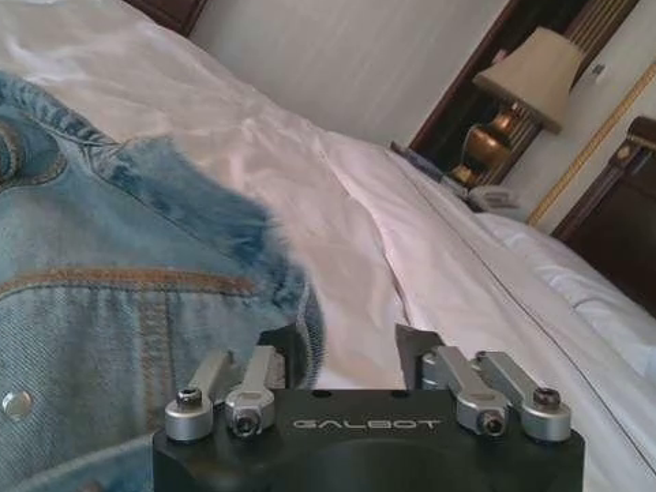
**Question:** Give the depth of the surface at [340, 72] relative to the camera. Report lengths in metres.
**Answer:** 3.323 metres

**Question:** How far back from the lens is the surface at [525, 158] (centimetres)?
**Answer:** 241.1 centimetres

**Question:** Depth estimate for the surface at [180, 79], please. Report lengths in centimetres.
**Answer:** 98.3 centimetres

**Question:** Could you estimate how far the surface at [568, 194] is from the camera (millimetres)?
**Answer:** 2062 millimetres

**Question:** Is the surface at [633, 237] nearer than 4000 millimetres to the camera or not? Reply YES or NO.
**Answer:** YES

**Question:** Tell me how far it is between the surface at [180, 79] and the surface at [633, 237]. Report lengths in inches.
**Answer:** 57.4 inches

